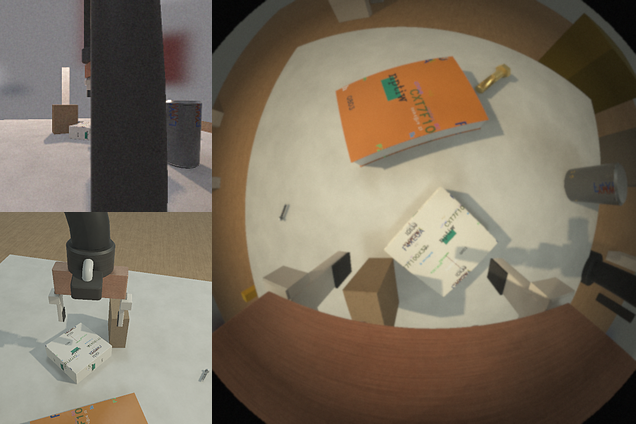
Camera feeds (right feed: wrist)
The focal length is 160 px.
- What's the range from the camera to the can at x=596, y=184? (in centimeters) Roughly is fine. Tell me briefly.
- Depth: 15 centimeters.
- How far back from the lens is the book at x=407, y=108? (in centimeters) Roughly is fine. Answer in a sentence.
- I'd say 18 centimeters.
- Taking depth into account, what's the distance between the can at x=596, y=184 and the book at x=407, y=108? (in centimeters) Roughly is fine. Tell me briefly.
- Estimated: 30 centimeters.
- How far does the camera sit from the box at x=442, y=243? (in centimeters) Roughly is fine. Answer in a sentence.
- It's about 20 centimeters away.
